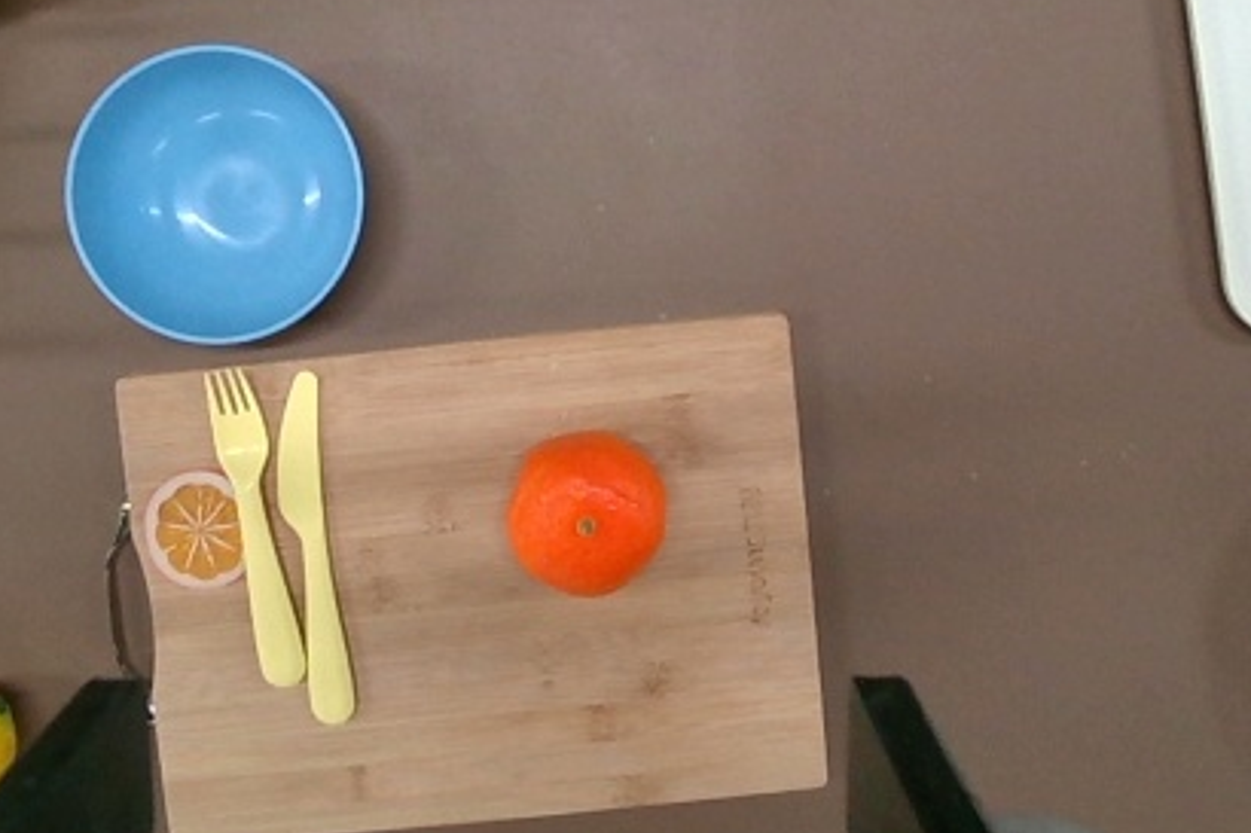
Input: how wide would u say the orange at (590, 501) is
1) 70mm
2) 34mm
3) 17mm
4) 8mm
Output: 1)
Input: To pick up the blue bowl at (212, 169), how wide is it across?
1) 132mm
2) 83mm
Output: 1)
Input: What's the straight distance from the pale yellow plastic knife at (300, 459) over to the orange at (590, 501)?
1) 152mm
2) 106mm
Output: 1)
